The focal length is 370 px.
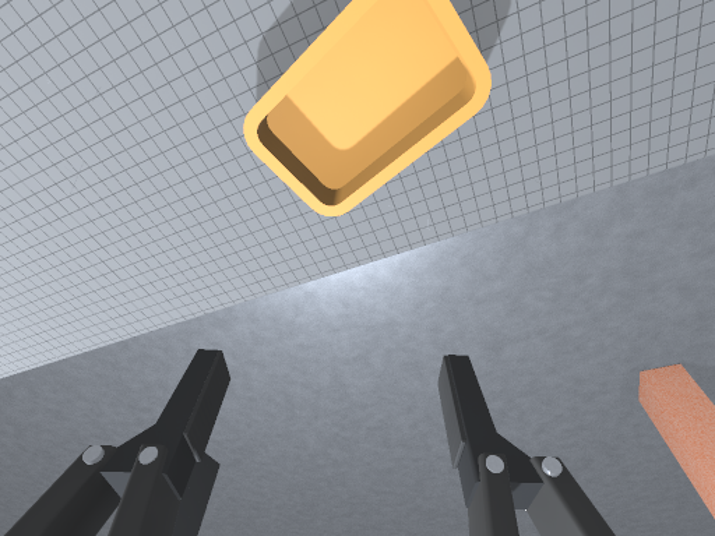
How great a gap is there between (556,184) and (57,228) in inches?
12.67

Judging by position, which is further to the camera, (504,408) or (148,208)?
(504,408)

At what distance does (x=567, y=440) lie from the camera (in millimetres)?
1955

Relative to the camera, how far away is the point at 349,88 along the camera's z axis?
7.46 inches

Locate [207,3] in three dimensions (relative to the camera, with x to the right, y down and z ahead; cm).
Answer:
(-7.0, -12.3, 17.2)

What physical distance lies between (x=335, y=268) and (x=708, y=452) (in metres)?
1.748

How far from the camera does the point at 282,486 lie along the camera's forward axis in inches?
94.77

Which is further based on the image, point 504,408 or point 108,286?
point 504,408

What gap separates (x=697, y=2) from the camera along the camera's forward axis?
16.6cm

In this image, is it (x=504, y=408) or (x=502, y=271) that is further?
(x=504, y=408)

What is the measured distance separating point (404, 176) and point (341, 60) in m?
0.070

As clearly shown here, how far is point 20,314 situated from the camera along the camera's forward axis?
0.303 meters

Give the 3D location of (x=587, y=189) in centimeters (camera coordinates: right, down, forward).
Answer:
(13.7, -4.7, 22.1)

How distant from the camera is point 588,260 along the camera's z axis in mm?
1261

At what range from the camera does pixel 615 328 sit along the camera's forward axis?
4.762 ft

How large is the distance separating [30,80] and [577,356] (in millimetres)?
1807

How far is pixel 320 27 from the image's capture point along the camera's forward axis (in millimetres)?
177
